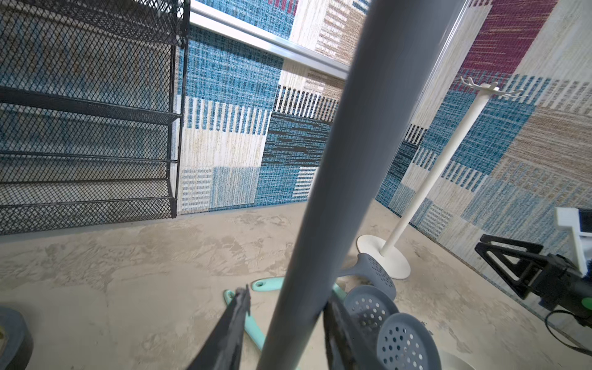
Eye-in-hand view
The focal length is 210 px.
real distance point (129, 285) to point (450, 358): 0.500 m
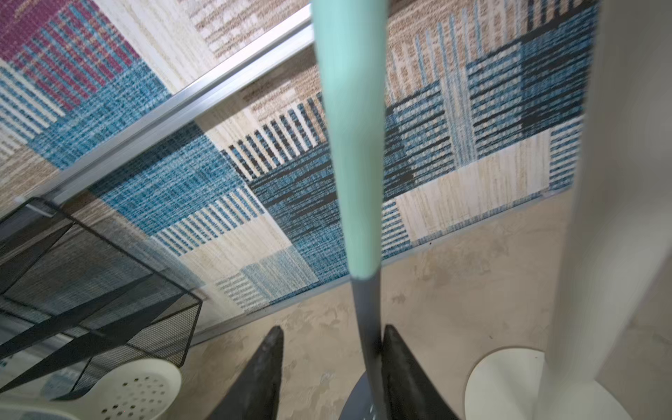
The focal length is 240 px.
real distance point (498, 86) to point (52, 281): 0.851 m
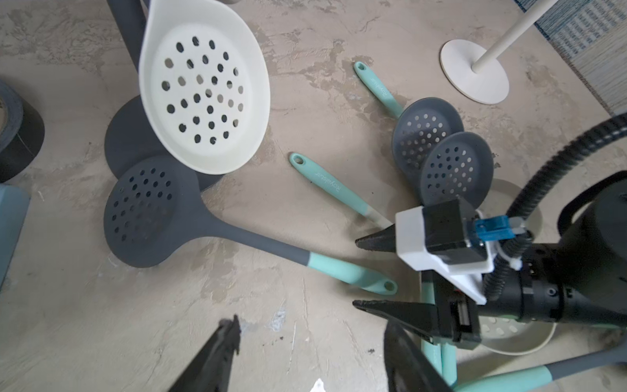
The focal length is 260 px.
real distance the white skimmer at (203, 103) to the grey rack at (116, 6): 0.075 m
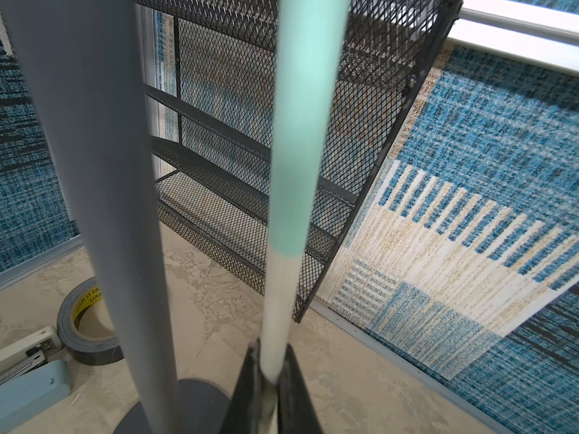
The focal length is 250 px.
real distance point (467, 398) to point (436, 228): 0.268 m
